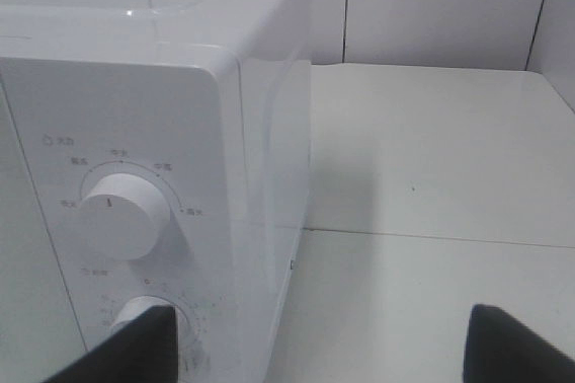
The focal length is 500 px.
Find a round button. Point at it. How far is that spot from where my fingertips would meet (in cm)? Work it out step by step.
Where the fingertips would meet: at (324, 341), depth ≈ 12.0 cm
Round button: at (125, 213), depth ≈ 22.1 cm
Ahead = object depth - fingertip depth = 22.1 - 12.0 = 10.1 cm
Right of the fingertips ≈ -8.7 cm
Down from the fingertips ≈ -3.0 cm
Straight-line distance = √(ahead² + right² + down²) = √(10.1² + (-8.7)² + (-3.0)²) = 13.7 cm
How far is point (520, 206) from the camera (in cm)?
59.5
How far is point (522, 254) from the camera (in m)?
0.519
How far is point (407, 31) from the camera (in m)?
1.000
